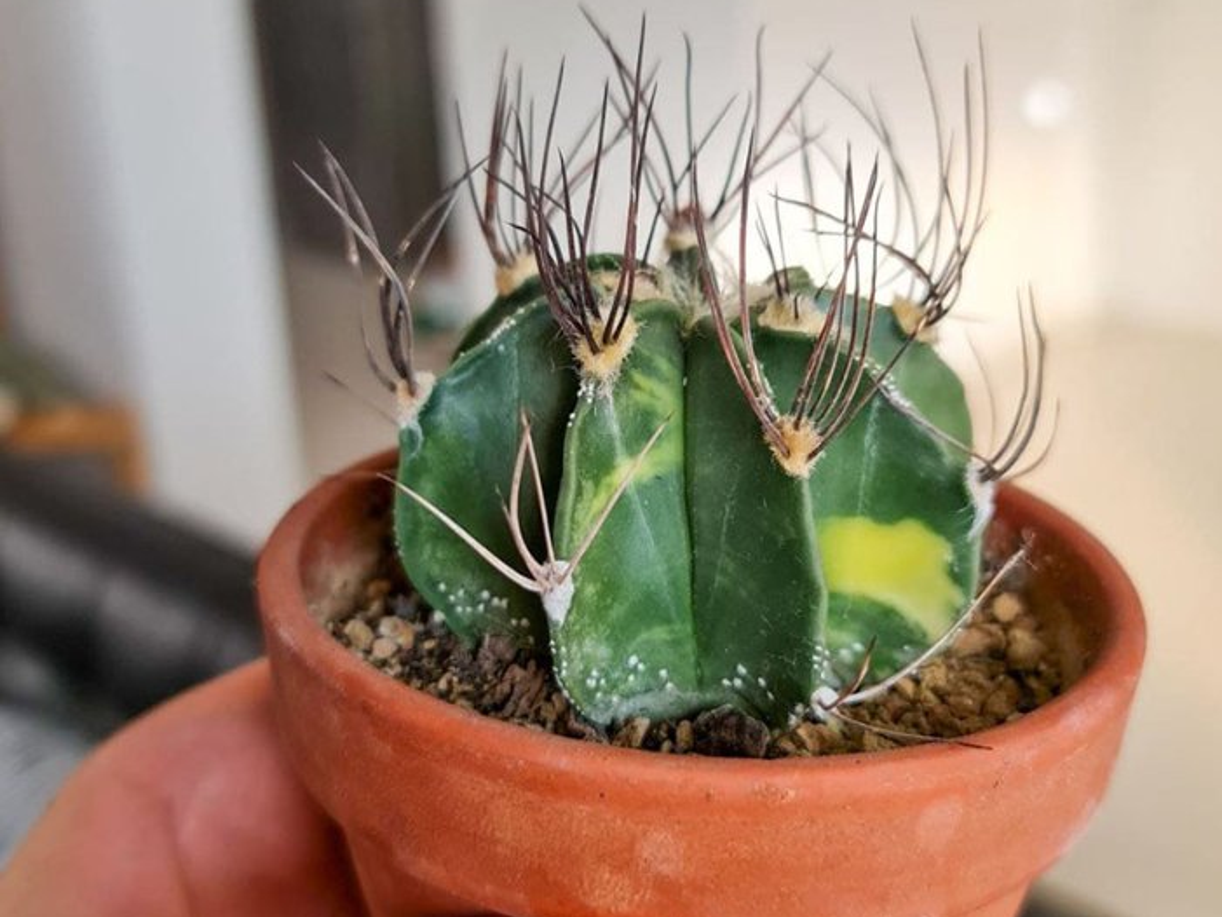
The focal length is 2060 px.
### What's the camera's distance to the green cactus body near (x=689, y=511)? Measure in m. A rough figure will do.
0.24m.

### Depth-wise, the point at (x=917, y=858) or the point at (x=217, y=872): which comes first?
The point at (x=917, y=858).

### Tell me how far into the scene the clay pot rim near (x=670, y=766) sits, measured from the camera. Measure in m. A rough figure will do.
0.22m.

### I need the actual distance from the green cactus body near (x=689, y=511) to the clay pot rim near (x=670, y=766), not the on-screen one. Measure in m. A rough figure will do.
0.04m.

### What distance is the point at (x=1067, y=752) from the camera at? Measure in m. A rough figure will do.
0.23m.

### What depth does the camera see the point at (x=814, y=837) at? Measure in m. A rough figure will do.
0.22m.

